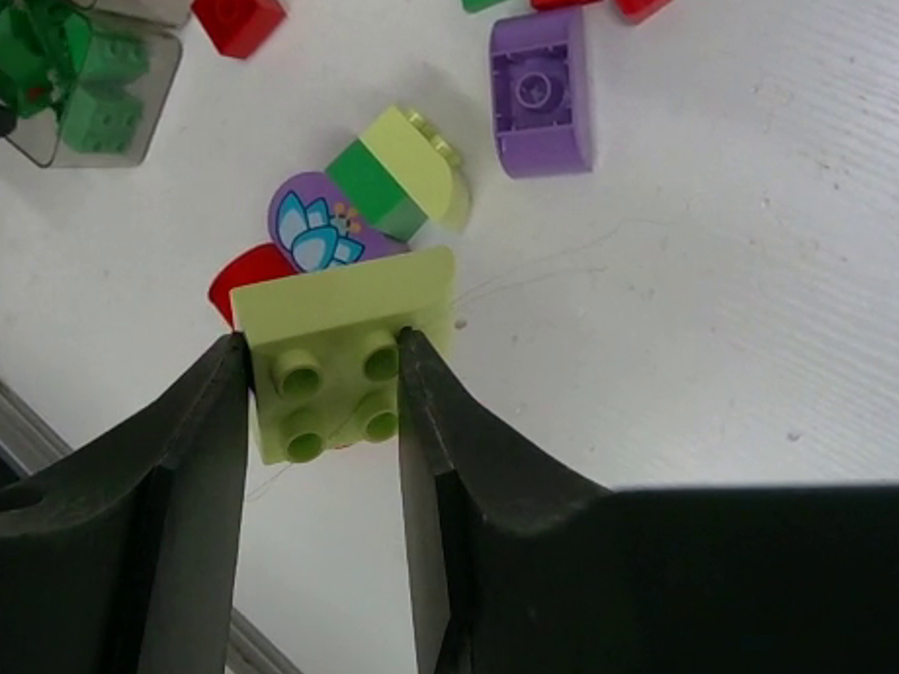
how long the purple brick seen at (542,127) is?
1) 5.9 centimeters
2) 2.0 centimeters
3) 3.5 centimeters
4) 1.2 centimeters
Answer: 1)
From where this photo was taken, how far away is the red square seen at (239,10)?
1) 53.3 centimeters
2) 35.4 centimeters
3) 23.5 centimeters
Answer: 2)
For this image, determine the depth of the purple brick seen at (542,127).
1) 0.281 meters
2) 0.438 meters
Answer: 1)
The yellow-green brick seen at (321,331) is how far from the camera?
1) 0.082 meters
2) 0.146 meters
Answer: 2)
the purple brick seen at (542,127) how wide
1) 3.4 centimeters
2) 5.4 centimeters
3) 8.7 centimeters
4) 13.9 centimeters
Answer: 1)
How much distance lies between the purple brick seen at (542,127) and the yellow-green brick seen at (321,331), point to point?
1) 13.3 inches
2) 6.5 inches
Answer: 2)
